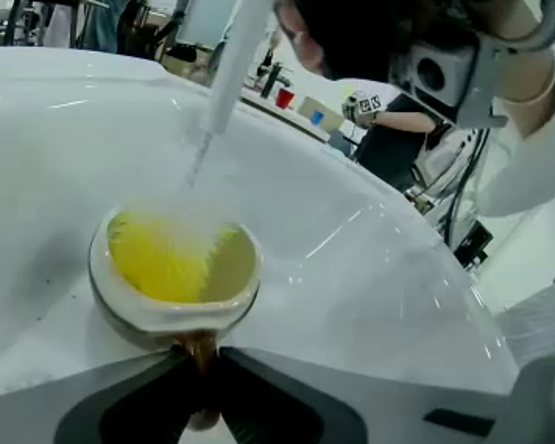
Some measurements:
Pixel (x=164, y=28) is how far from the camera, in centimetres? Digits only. 253.4
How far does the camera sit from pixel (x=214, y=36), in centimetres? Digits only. 305.8
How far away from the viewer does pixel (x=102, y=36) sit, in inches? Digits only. 52.5
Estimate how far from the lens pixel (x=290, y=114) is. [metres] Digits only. 0.973
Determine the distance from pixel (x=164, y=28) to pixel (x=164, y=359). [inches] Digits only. 155.7
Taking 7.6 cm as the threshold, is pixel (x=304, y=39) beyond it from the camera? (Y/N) Y.
